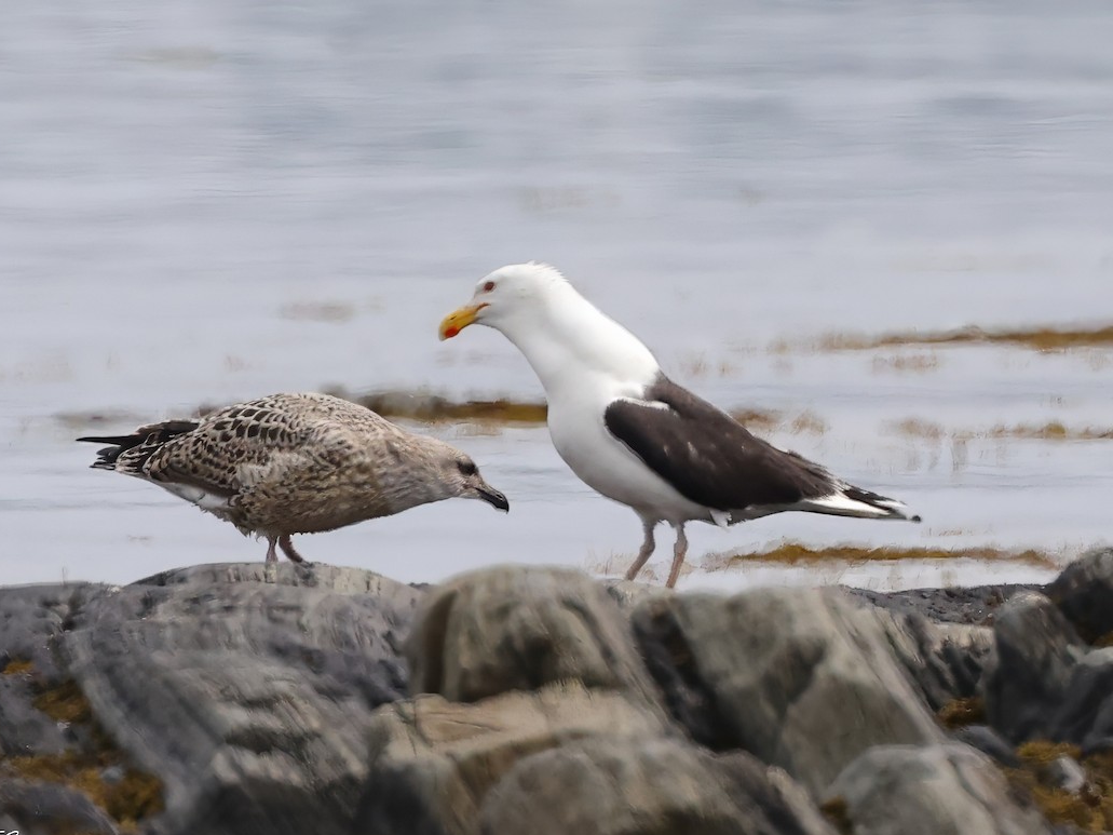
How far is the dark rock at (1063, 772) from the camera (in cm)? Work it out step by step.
Opposite edges: (1047, 763), (1084, 787)
Real size ≈ 19.5 cm
Apparent size = √((1084 − 1047)² + (787 − 763)²) = 44 px
Focal length ≈ 4120 px
Distance from the camera = focal length × real size ÷ apparent size = 4120 × 19.5 ÷ 44 = 1825.9 cm
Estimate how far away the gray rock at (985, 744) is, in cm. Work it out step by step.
Opposite edges: (957, 728), (1018, 763)
Real size ≈ 33.3 cm
Apparent size = √((1018 − 957)² + (763 − 728)²) = 70 px
Distance from the camera = focal length × real size ÷ apparent size = 4120 × 33.3 ÷ 70 = 1959.9 cm
